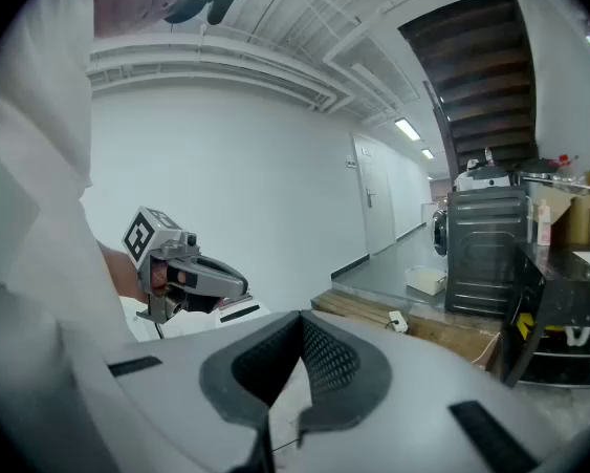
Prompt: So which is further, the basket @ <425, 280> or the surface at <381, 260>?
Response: surface at <381, 260>

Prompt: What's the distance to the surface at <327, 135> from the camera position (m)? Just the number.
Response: 1.885

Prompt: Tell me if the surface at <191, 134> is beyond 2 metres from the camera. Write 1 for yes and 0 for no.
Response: 0

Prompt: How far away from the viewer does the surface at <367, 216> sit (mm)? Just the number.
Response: 2330

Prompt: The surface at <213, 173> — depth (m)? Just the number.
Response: 1.190

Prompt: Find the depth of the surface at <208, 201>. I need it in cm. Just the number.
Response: 117.8

